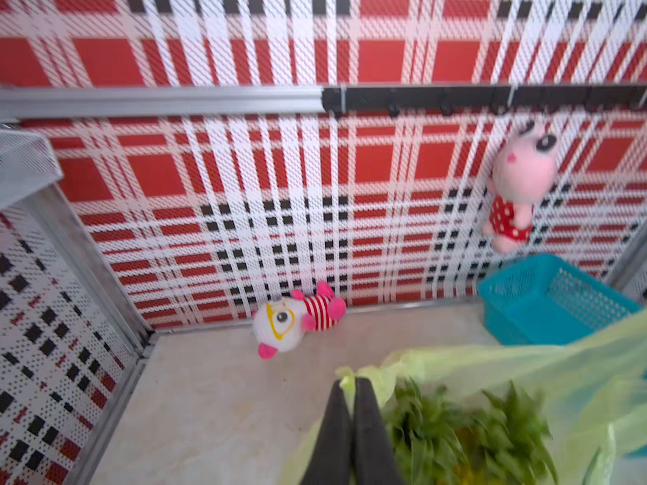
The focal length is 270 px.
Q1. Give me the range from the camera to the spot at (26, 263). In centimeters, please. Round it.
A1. 46 centimeters

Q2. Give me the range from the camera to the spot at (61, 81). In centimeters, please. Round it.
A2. 39 centimeters

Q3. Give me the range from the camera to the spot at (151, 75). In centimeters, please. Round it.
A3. 39 centimeters

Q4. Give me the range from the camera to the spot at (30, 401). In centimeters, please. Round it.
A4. 45 centimeters

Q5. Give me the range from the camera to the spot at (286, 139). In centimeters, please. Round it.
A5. 45 centimeters

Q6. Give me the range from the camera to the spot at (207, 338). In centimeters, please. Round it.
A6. 63 centimeters

